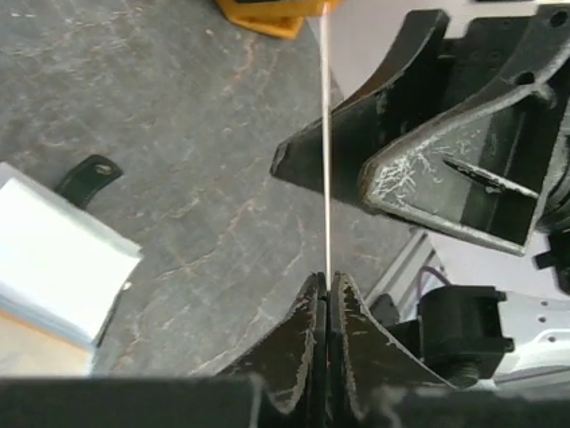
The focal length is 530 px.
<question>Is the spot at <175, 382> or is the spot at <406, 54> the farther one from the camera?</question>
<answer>The spot at <406, 54>, it's more distant.</answer>
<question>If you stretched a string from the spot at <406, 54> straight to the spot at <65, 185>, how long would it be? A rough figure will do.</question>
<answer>Estimated: 23cm.</answer>
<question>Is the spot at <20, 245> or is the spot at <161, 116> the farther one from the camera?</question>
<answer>The spot at <161, 116> is deeper.</answer>
